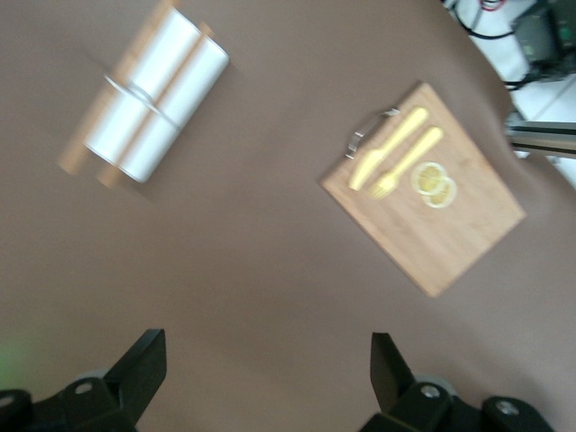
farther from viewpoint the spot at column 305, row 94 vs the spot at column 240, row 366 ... the spot at column 240, row 366
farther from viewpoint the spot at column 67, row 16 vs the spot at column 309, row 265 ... the spot at column 309, row 265
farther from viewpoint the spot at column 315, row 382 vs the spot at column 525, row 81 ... the spot at column 315, row 382
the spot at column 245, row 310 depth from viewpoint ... 653 mm
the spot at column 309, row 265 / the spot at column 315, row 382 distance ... 265 mm
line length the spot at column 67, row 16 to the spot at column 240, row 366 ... 644 mm
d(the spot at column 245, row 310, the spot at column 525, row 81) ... 635 mm
